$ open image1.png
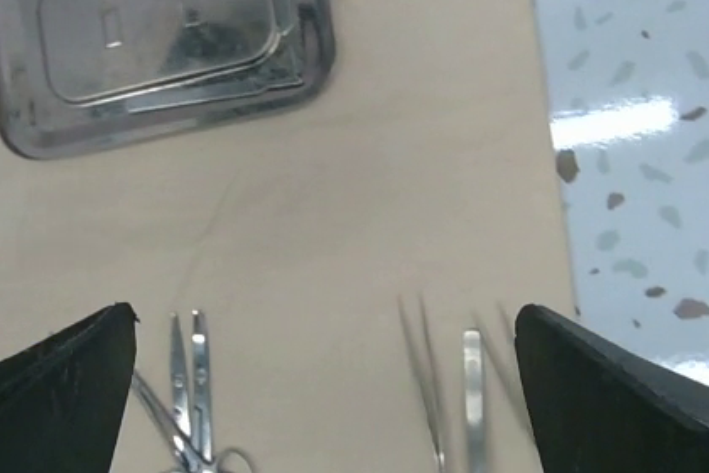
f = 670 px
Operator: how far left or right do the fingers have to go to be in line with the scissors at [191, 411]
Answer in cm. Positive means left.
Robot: +9
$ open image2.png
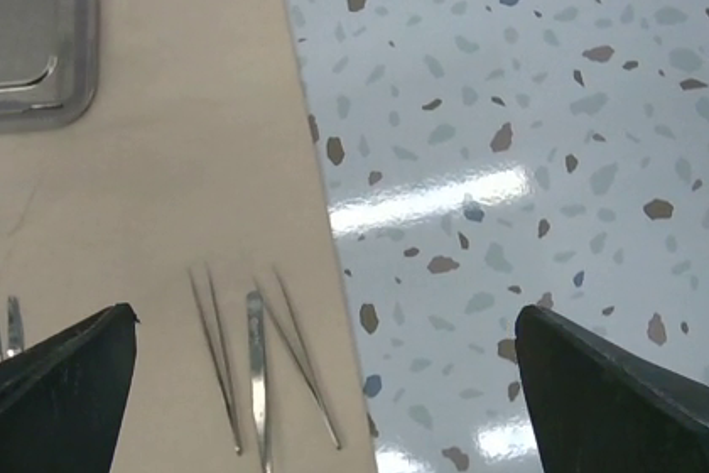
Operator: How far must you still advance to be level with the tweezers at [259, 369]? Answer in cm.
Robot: 14
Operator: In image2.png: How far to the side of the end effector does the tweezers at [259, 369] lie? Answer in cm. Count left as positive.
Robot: +5
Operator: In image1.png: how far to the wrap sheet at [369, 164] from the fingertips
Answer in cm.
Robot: 28
